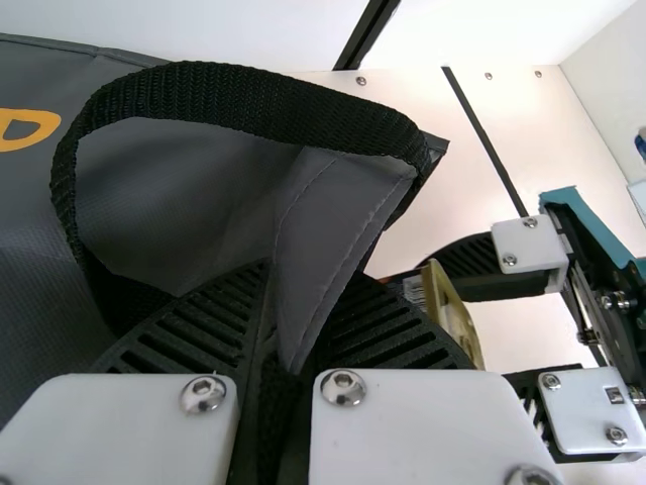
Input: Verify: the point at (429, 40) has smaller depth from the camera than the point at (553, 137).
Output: yes
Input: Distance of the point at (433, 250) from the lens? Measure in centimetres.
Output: The camera is 46.5 cm from the point at (433, 250).
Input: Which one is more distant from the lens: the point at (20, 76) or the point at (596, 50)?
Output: It would be the point at (596, 50).
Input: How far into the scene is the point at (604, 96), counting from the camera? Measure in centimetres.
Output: Roughly 70.3 cm.
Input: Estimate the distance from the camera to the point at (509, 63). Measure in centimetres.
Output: 66.8 cm from the camera.
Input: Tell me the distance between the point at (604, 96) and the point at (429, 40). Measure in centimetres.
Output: Straight line: 40.2 cm.
